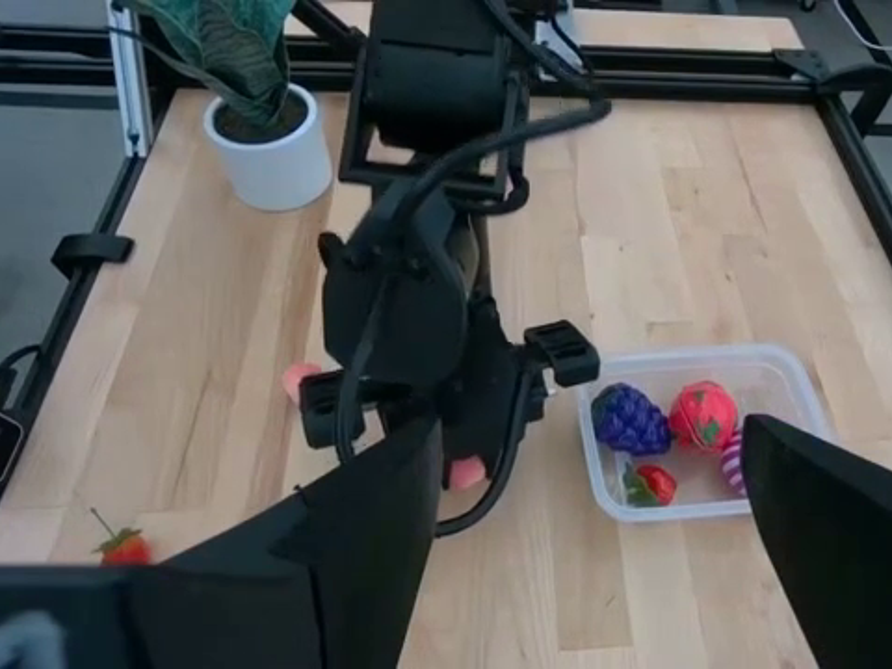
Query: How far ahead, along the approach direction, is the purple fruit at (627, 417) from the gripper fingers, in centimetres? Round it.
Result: Something like 28 centimetres.
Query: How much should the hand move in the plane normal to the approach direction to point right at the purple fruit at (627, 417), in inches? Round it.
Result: It's 2 inches to the right and 6 inches down in the gripper's frame.
